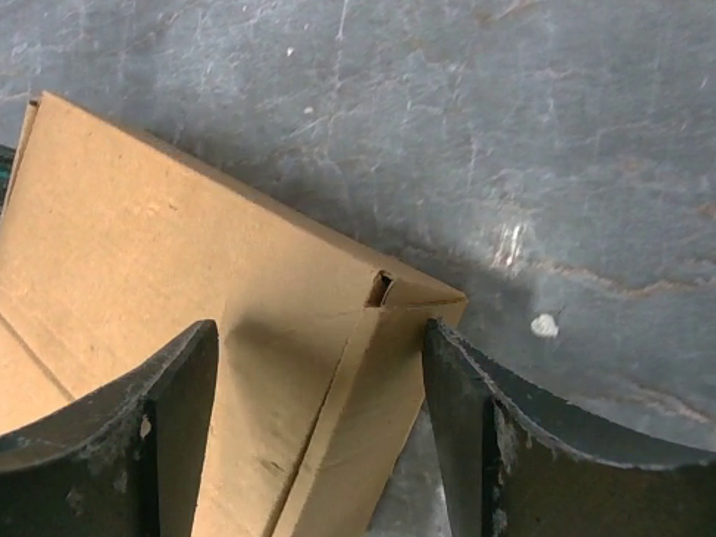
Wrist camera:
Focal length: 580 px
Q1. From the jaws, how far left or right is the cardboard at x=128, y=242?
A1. Left by 6.0 centimetres.

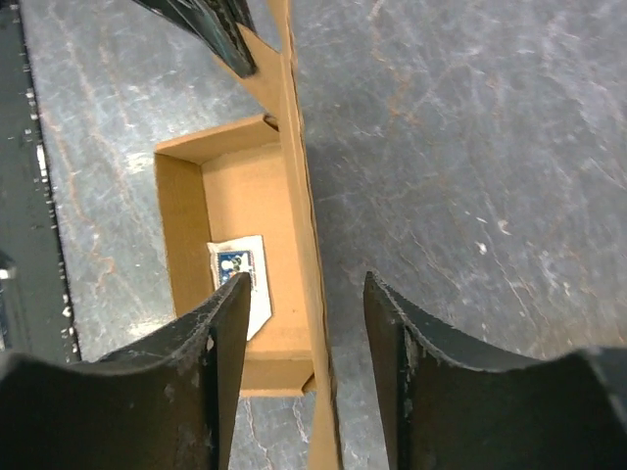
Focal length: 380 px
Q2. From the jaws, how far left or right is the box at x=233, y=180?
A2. Left by 5.8 centimetres.

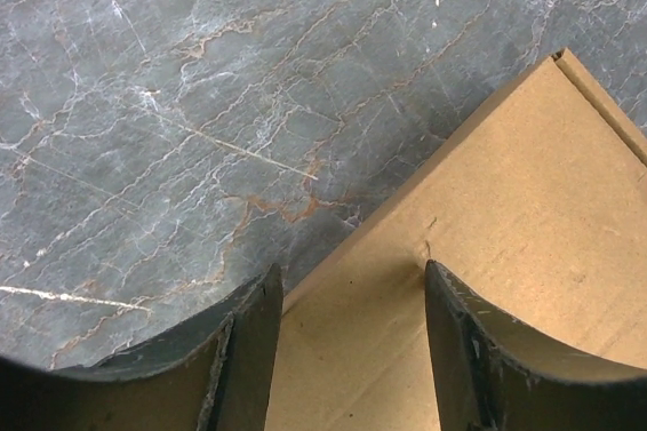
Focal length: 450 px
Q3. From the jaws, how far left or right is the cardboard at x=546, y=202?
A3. Right by 7.0 centimetres.

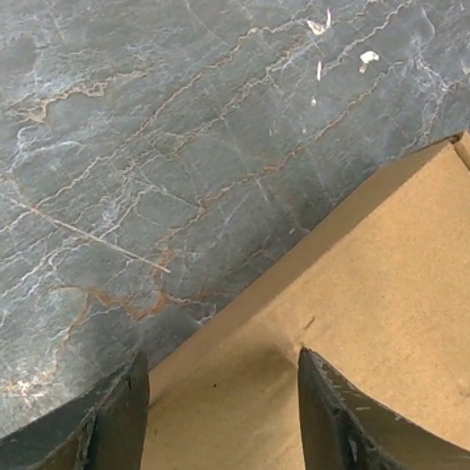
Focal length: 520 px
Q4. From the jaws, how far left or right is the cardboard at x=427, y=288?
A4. Right by 6.5 centimetres.

